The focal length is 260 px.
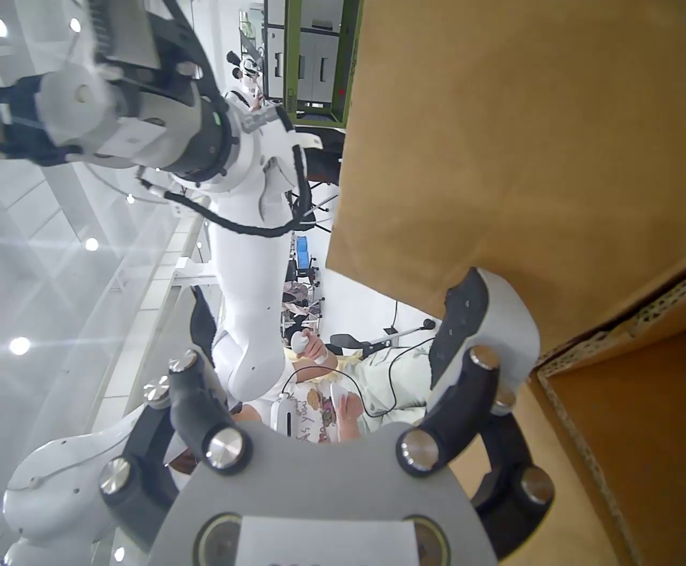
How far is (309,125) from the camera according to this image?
1427mm

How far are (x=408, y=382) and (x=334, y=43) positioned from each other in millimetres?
1543

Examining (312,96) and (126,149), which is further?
(312,96)

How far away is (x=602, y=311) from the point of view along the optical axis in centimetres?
9.2

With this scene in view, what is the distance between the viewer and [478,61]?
0.241 feet

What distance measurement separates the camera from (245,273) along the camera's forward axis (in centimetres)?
28.8

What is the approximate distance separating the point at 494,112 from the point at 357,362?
3.262 feet

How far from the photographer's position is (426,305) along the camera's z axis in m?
0.130

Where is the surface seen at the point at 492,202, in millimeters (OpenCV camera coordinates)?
(60, -27, 94)

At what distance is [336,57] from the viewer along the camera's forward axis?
4.131ft

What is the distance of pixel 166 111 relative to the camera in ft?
0.426

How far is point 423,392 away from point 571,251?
677 millimetres

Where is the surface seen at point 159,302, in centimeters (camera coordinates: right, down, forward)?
(-313.2, 48.1, 458.0)

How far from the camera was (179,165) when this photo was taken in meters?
0.169

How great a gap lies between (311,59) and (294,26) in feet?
0.596

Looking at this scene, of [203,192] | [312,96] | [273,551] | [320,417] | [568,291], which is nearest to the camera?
[273,551]

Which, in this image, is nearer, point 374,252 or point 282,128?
point 374,252

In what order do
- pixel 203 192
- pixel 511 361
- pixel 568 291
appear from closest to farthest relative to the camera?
pixel 511 361 < pixel 568 291 < pixel 203 192

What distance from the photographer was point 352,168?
112 millimetres

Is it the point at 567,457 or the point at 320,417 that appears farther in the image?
the point at 320,417

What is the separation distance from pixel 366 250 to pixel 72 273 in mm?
5506

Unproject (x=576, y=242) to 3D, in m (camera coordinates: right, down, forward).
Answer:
(0.089, -0.012, 0.086)
